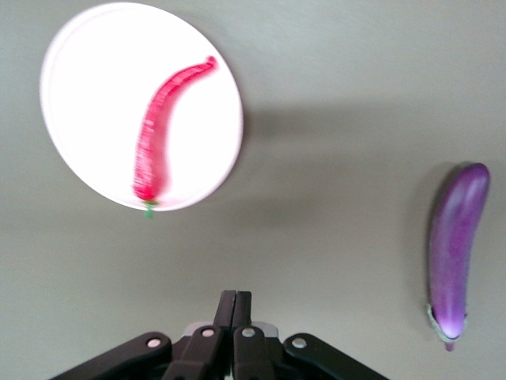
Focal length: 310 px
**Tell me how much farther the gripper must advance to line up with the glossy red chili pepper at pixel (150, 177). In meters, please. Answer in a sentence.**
In the gripper's forward direction, the gap from the tips to the glossy red chili pepper at pixel (150, 177) measures 0.153 m.

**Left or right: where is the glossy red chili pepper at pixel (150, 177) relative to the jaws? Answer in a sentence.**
To reach the glossy red chili pepper at pixel (150, 177), the hand has to go left.

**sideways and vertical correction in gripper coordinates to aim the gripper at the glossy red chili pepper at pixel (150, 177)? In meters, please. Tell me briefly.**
Go 0.097 m left and 0.065 m up.

